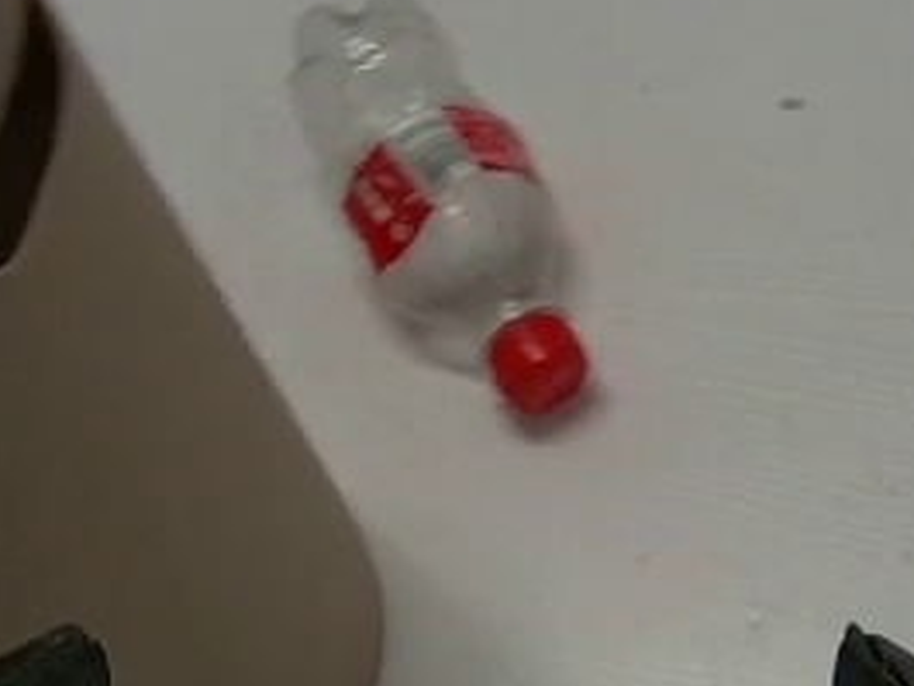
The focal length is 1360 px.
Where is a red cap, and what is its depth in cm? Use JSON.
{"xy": [539, 363], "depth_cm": 41.1}
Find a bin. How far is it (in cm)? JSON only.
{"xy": [8, 498], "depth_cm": 24.9}
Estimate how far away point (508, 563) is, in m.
0.410
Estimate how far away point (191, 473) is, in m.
0.295
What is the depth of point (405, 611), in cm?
41.2
